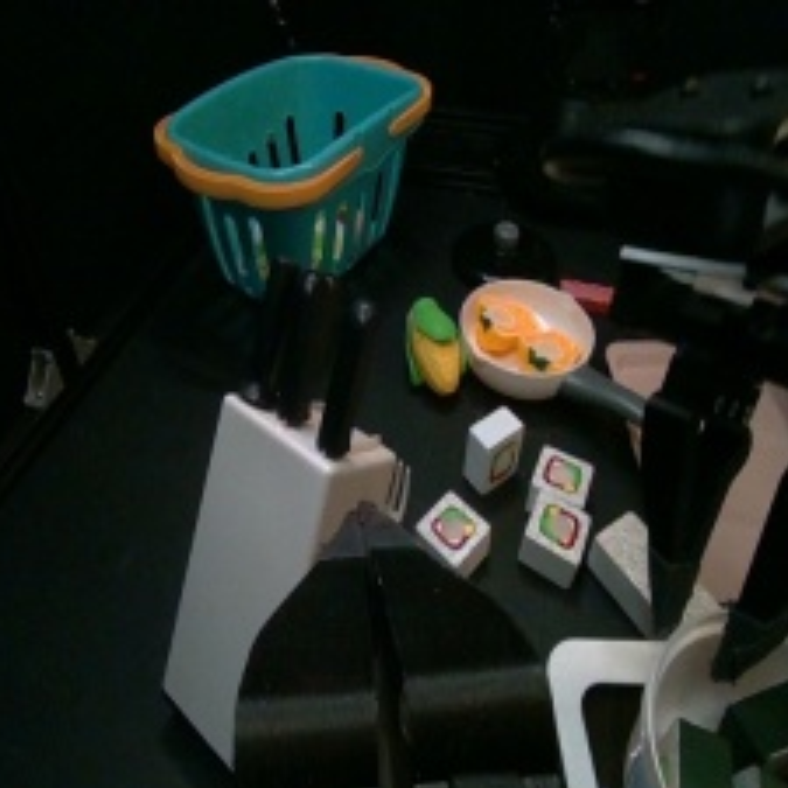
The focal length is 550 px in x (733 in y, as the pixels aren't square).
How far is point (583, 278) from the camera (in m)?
0.523
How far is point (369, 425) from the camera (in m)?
0.421
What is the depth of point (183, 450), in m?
0.414
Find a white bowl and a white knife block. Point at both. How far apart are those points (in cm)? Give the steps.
White bowl: pixel (558, 309), depth ≈ 45.9 cm
White knife block: pixel (274, 499), depth ≈ 24.1 cm
Gap across the image ≈ 23.2 cm
Depth gap = 45.9 − 24.1 = 21.8 cm
Distance = √(gap across the image² + depth gap²) = √(23.2² + 21.8²) = 31.8 cm
